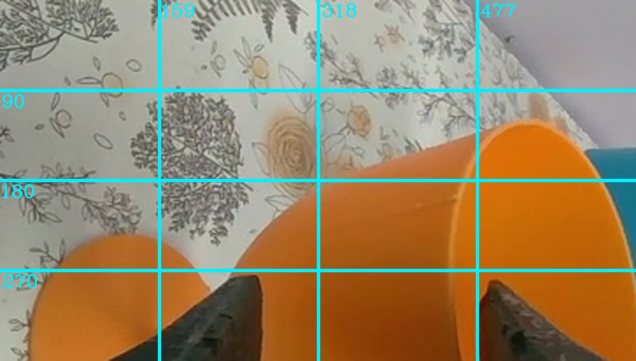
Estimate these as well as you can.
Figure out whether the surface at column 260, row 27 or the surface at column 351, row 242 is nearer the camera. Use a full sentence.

Between the surface at column 351, row 242 and the surface at column 260, row 27, the one closer to the camera is the surface at column 351, row 242.

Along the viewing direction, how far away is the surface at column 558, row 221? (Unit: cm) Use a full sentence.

From where the picture was taken, the surface at column 558, row 221 is about 18.7 centimeters away.

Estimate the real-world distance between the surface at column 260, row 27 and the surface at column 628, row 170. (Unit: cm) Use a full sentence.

Taking depth into account, the surface at column 260, row 27 and the surface at column 628, row 170 are 17.9 centimeters apart.

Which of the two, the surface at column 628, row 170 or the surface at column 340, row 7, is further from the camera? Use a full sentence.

Given the surface at column 628, row 170 and the surface at column 340, row 7, the farther one from the lens is the surface at column 340, row 7.

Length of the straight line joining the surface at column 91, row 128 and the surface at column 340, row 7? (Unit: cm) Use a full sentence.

In the real scene, the surface at column 91, row 128 and the surface at column 340, row 7 are separated by 17.5 centimeters, point to point.

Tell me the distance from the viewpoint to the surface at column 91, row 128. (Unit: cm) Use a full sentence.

The distance from the camera to the surface at column 91, row 128 is 27.5 centimeters.

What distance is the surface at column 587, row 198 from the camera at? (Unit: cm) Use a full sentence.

The camera's distance to the surface at column 587, row 198 comes out to 18.2 centimeters.

